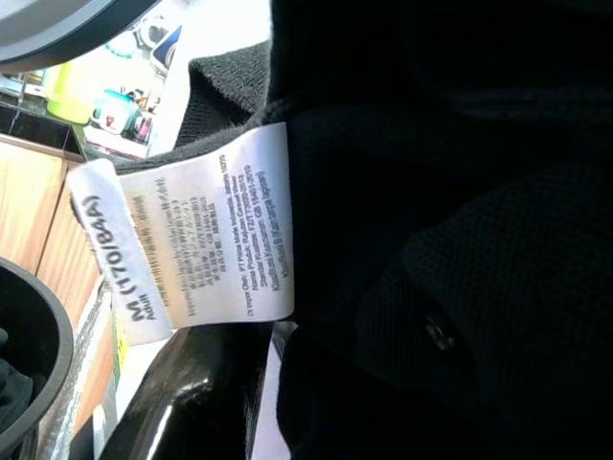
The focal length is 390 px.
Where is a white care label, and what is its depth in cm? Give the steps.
Position in the image: (212, 215)
Edges: (97, 258), (290, 218)
Apparent span = √((290 - 97)² + (258 - 218)²) = 197 px
Real span ≈ 3.2 cm
Distance from the camera = focal length · real span / apparent span = 390 · 3.2 / 197 = 6.3 cm
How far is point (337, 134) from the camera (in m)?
0.060
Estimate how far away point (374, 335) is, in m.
0.064
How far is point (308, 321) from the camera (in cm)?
7.1
